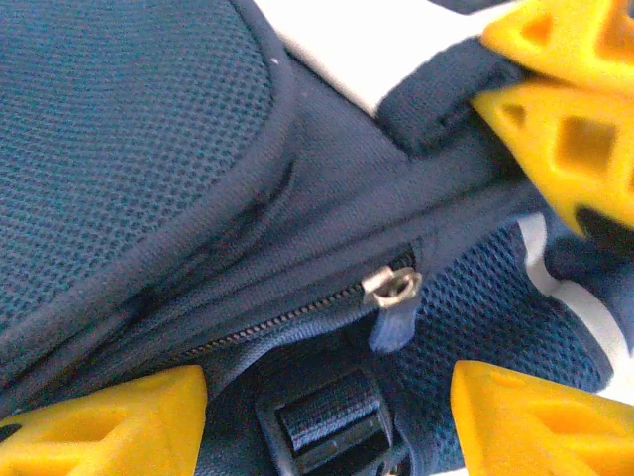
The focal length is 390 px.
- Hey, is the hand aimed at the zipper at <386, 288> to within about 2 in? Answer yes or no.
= Yes
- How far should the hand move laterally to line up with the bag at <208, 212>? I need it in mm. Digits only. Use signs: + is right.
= -23
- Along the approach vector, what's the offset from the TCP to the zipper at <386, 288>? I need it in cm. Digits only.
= 1
